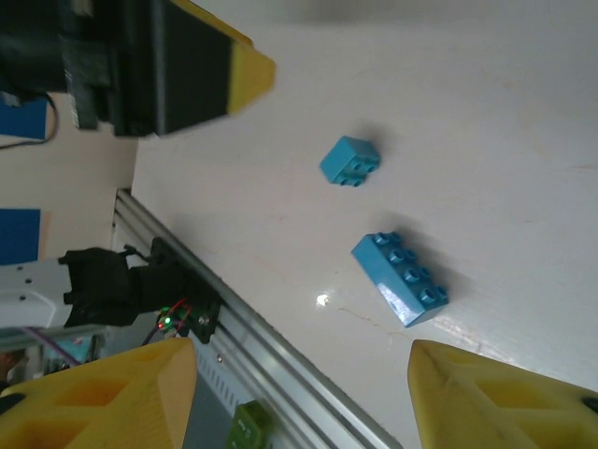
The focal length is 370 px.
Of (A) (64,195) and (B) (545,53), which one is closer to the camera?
(B) (545,53)

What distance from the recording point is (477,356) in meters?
0.080

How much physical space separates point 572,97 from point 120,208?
716mm

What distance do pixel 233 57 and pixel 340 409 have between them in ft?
0.914

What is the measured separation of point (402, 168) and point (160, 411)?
231 millimetres

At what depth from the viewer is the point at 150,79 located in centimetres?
16.7

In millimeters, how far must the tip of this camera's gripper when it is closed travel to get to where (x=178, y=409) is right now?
31

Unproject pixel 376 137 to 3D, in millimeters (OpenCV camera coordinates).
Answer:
(61, -66, 281)

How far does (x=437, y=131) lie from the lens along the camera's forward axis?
0.245 metres

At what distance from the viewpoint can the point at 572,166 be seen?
7.52 inches

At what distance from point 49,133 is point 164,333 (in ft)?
1.295

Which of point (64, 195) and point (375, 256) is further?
point (64, 195)

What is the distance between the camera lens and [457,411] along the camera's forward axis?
67mm

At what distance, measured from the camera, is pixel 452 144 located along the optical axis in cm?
23.7

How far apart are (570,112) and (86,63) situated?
9.41 inches

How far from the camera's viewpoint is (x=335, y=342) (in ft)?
1.022

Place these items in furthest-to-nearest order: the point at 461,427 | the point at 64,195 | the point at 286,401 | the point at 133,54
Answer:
the point at 64,195 > the point at 286,401 > the point at 133,54 > the point at 461,427

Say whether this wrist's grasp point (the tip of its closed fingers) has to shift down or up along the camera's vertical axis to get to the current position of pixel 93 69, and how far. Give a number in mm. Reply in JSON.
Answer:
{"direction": "up", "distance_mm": 102}

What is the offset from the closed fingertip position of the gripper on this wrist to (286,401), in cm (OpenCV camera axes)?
(-1.2, 14.0, 26.4)

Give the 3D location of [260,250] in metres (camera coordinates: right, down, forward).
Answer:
(-0.039, 0.027, 0.387)

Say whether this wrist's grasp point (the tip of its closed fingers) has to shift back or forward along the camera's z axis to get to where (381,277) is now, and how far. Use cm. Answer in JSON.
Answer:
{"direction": "forward", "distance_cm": 14.7}

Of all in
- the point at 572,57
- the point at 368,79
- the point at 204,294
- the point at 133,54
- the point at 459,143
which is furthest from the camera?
the point at 204,294

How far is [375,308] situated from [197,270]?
0.277m

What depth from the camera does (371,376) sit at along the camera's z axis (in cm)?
28.5

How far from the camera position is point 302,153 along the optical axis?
1.118ft

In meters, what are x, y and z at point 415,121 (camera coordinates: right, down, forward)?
(0.083, -0.072, 0.257)

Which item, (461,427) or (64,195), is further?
(64,195)
